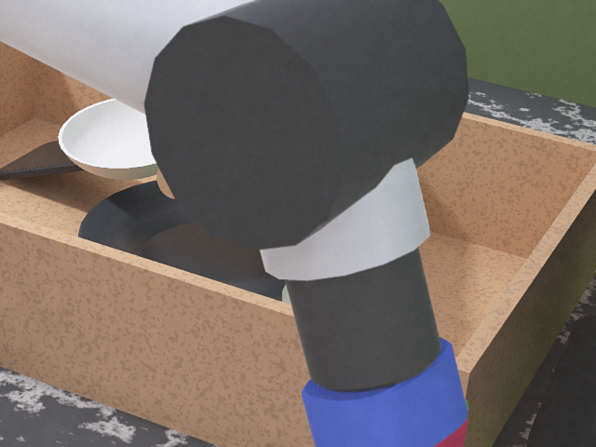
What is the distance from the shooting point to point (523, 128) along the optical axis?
1.191 metres

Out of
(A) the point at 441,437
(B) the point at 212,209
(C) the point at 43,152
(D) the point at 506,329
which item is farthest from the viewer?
(C) the point at 43,152

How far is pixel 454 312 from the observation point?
1.133 m

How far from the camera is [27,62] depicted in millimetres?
1371

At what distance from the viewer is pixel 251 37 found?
1.786 feet

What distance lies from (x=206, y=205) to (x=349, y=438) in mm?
123

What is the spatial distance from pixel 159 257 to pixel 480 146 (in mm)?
296

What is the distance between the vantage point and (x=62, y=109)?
4.558 ft

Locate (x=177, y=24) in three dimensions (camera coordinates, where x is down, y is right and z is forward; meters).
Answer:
(-0.086, -0.052, 0.595)

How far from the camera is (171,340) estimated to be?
92.9 centimetres

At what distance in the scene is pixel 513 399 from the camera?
1.006 m

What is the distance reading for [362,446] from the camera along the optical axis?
0.612 m

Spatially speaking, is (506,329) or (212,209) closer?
(212,209)

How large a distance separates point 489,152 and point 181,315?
1.305 ft

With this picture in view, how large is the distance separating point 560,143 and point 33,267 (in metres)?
0.472

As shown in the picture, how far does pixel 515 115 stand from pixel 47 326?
733mm

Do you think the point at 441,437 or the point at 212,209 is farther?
the point at 441,437

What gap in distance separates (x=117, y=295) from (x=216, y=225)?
14.15 inches

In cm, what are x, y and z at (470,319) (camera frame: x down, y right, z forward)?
(7.9, 14.1, 112.4)

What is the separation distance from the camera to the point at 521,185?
1204 mm

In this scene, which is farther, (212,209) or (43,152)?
(43,152)

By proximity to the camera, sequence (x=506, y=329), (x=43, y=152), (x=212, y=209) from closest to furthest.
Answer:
(x=212, y=209) < (x=506, y=329) < (x=43, y=152)

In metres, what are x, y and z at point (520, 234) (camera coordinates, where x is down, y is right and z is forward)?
(0.010, 0.198, 1.222)
